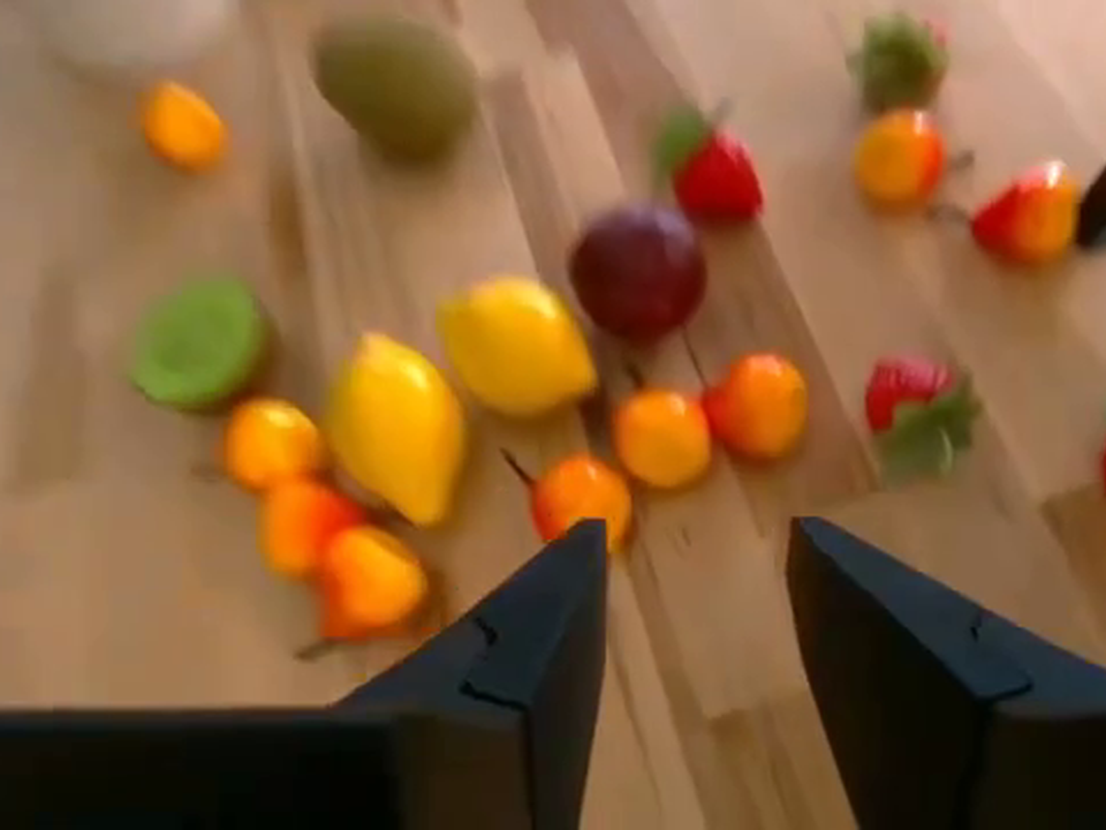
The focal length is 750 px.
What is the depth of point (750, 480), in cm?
25.1
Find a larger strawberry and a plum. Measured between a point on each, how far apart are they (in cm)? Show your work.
Larger strawberry: at (925, 406), depth ≈ 22.4 cm
Plum: at (637, 263), depth ≈ 24.2 cm
Gap in the image plane ≈ 9.8 cm
Depth gap = 24.2 - 22.4 = 1.8 cm
Straight-line distance = √(gap in the image plane² + depth gap²) = √(9.8² + 1.8²) = 10.0 cm
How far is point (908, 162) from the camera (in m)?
0.267
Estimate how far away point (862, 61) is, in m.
0.295
